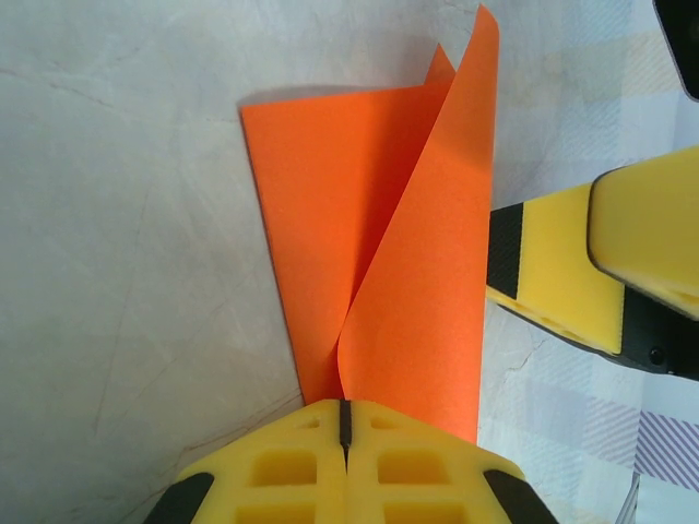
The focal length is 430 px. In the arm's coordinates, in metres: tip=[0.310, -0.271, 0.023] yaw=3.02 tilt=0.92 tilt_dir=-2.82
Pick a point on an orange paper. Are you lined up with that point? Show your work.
Orange paper: at (372, 179)
Going straight down, the gripper lands at: (328, 418)
Error right in the image: about 0.006 m
Error up in the image: about 0.053 m
Image right, in the arm's axes = (cos(yaw), sin(yaw)) = (cos(3.02), sin(3.02)) = (-0.993, 0.121)
Image up, in the arm's axes = (-sin(yaw), cos(yaw)) = (-0.121, -0.993)
Move = error right * image right + error up * image up = 0.006 * (-0.993, 0.121) + 0.053 * (-0.121, -0.993) = (-0.012, -0.052) m
New position = tip + move = (0.310, -0.271) + (-0.012, -0.052) = (0.298, -0.323) m
Length of the move = sqrt((-0.012)^2 + (-0.052)^2) = 0.053 m
Lined up (within 0.02 m)? 0.053 >= 0.02, so no
